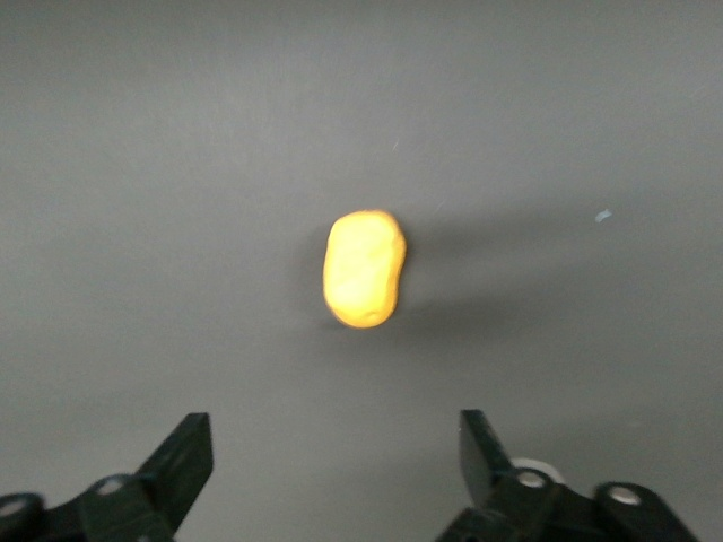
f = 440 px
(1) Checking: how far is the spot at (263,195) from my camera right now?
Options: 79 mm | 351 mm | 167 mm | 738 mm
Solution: 351 mm
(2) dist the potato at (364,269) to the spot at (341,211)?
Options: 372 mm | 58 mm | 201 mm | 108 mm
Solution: 58 mm
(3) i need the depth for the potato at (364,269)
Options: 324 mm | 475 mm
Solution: 324 mm
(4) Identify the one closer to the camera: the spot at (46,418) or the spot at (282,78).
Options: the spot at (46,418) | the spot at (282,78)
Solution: the spot at (282,78)
